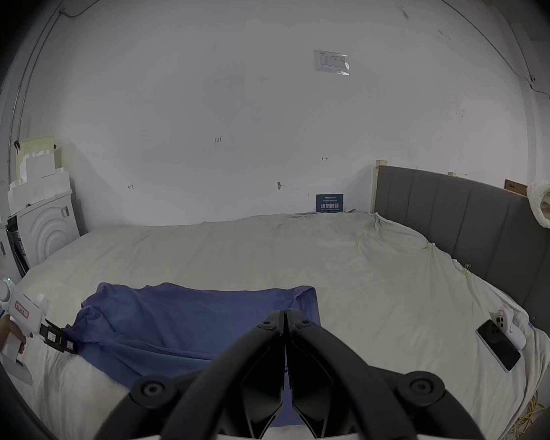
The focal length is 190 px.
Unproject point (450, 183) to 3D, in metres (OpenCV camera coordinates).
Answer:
(0.621, -0.142, 0.468)

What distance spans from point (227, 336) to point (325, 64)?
1358 mm

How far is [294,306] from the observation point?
0.40m

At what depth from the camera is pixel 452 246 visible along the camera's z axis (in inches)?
17.98

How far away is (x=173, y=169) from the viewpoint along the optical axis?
1.01 meters

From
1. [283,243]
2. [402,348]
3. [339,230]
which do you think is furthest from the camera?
[339,230]

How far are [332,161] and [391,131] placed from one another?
48.3 cm

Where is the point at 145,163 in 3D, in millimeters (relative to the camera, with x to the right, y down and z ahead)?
(-817, -359, 986)

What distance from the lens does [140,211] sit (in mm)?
1071

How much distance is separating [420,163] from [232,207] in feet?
4.46

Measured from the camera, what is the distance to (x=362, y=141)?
1.03 m

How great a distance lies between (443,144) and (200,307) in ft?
6.02

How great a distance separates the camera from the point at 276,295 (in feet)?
1.42

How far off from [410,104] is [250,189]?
1.26 meters

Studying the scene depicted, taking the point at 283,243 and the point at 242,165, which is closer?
the point at 283,243

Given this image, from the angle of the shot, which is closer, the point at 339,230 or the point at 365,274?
the point at 365,274

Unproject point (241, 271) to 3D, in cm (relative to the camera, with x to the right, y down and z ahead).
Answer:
(-10.2, 15.5, 55.0)

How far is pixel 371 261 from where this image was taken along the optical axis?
0.54 m

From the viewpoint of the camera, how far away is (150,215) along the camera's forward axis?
108.3cm

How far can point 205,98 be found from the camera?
2.970 ft

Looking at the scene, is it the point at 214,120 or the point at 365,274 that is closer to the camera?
the point at 365,274

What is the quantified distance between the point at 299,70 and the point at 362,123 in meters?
0.50

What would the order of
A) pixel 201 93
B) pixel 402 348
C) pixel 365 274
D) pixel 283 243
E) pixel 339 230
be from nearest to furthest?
pixel 402 348 → pixel 365 274 → pixel 283 243 → pixel 339 230 → pixel 201 93
